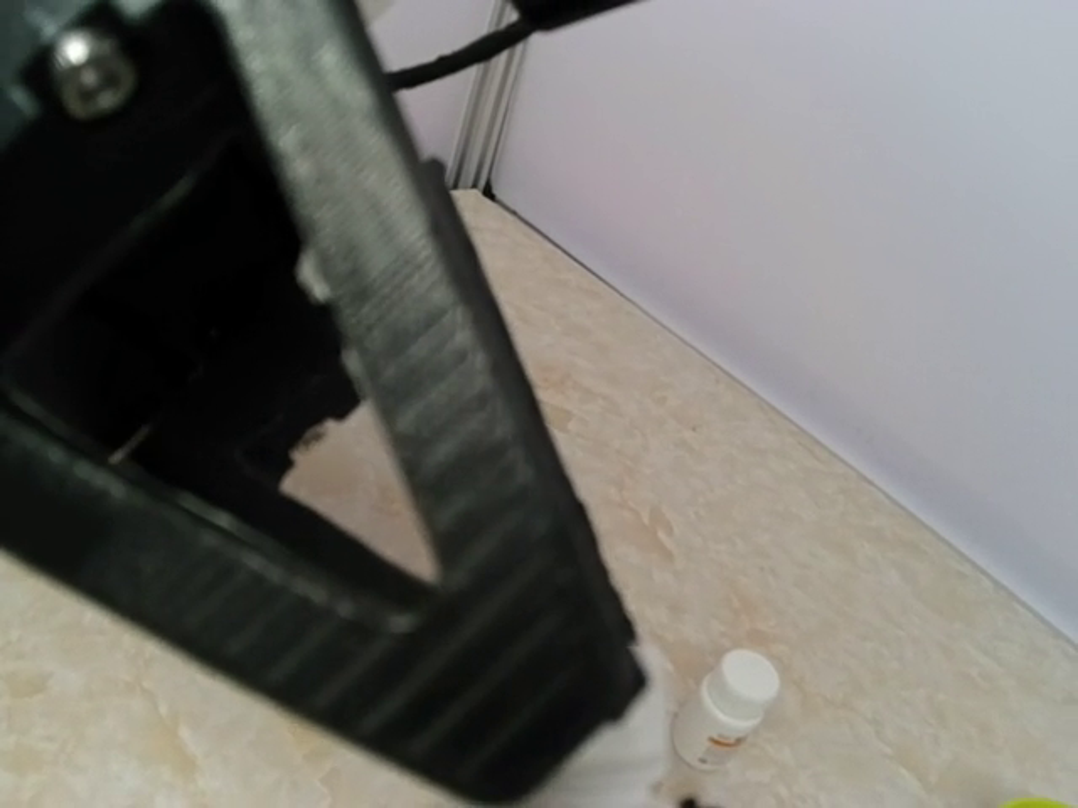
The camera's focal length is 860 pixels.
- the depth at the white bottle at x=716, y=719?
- 36.9 cm.
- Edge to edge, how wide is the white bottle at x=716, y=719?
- 3.1 cm.
